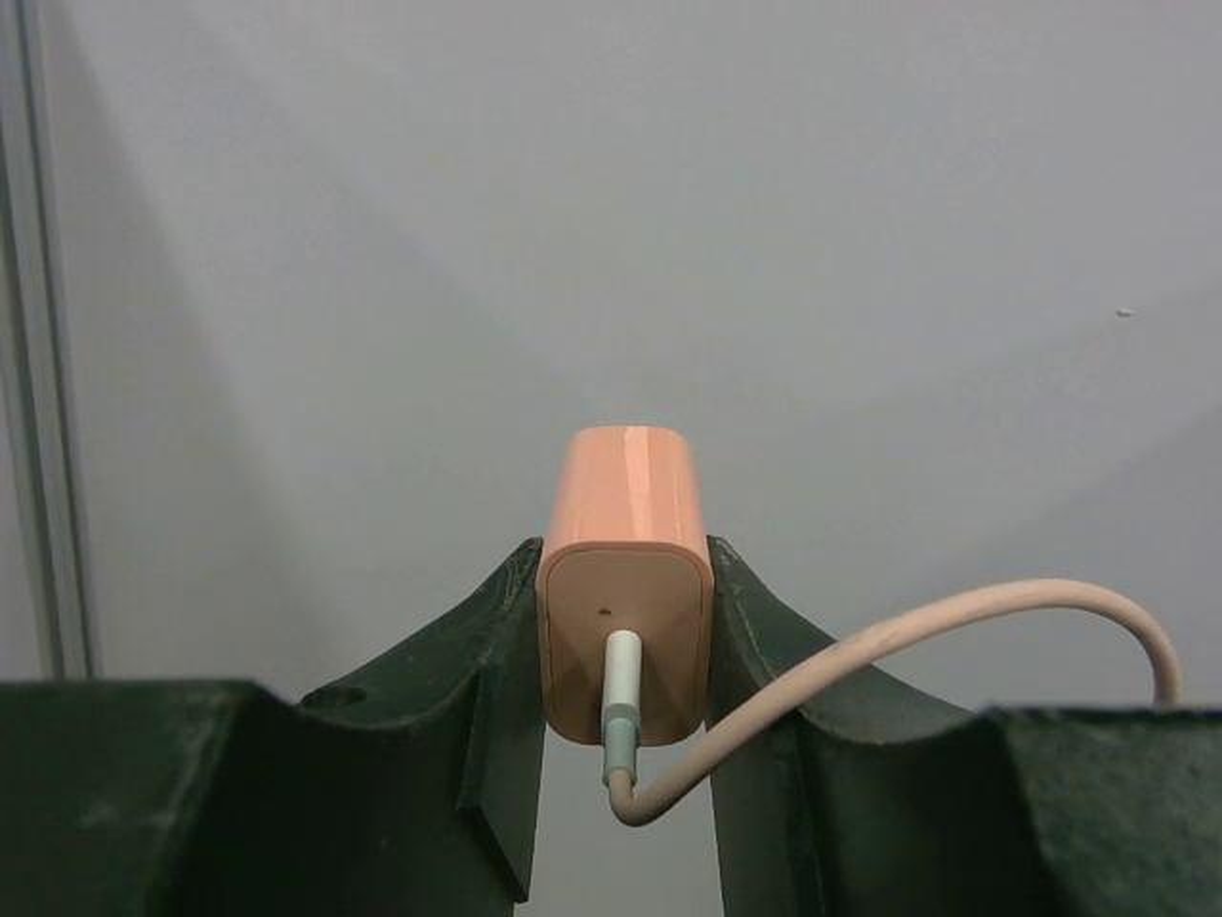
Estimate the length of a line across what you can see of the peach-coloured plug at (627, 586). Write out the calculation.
Actual size ≈ 2.8 cm
Endpoints: (535, 586), (713, 586)
Size in the image = 713 − 535 = 178 px
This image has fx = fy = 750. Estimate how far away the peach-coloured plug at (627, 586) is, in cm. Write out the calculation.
Depth = focal length × actual size ÷ size in the image = 750 × 2.8 ÷ 178 = 11.8 cm
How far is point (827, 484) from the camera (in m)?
0.587
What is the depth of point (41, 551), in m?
0.587
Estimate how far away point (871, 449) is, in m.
0.577
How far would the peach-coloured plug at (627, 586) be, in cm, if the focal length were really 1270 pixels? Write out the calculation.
Depth = focal length × actual size ÷ size in the image = 1270 × 2.8 ÷ 178 = 20.0 cm
